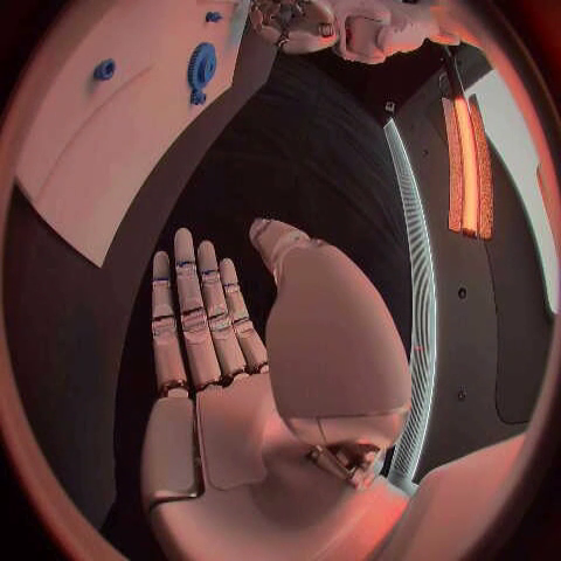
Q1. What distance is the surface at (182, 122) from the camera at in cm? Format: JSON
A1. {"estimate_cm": 17}

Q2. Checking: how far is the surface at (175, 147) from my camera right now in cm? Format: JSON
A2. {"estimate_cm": 19}

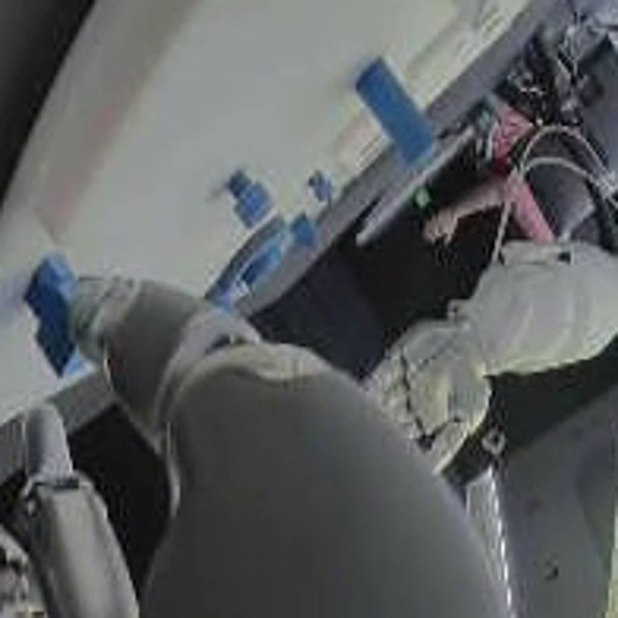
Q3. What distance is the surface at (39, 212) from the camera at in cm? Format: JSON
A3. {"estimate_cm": 9}

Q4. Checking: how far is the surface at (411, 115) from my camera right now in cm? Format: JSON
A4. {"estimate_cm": 17}

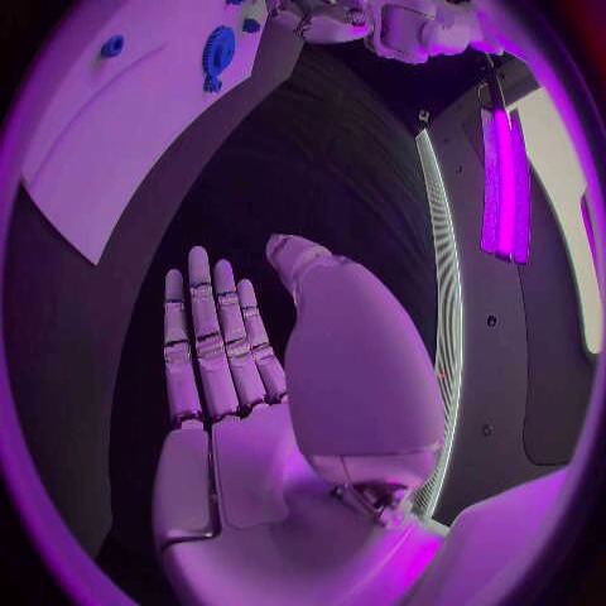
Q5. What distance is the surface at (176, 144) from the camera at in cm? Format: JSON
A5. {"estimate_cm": 16}

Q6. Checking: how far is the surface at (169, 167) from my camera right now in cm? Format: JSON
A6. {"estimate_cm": 17}

